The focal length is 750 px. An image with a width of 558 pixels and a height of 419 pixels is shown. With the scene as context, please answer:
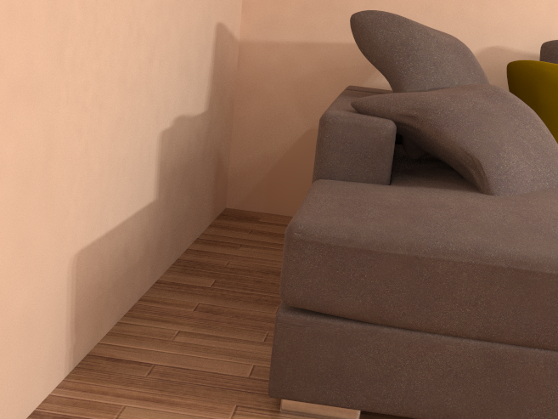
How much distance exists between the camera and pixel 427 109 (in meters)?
2.47

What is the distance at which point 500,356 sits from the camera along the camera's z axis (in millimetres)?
1918

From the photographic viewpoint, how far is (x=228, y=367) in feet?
7.61

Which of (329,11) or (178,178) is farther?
(329,11)

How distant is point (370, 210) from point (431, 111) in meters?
0.55

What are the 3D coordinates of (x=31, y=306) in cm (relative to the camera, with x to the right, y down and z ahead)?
(-61, 24, 190)

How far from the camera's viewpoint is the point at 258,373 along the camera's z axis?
2.30m

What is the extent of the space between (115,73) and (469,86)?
1.28 metres

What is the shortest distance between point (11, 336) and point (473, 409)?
1175 millimetres

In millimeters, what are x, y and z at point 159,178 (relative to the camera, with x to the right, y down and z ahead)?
(-440, -113, 2835)

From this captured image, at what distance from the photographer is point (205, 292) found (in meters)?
2.90

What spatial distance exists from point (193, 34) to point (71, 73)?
1.15m

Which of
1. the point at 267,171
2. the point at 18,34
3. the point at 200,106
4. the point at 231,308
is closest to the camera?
the point at 18,34

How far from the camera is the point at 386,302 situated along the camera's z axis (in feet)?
6.33

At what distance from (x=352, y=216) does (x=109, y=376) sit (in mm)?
843

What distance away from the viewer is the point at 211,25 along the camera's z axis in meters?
3.30

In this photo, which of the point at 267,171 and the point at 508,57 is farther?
the point at 267,171

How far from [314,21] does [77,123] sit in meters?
2.07

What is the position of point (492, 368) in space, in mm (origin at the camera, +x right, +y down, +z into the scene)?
(558, 416, 1929)

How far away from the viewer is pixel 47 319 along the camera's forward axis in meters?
2.01

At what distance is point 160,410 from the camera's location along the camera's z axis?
2044 mm

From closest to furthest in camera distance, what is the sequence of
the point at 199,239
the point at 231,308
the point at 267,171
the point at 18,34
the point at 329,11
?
the point at 18,34 < the point at 231,308 < the point at 199,239 < the point at 329,11 < the point at 267,171

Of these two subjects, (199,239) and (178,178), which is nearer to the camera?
(178,178)
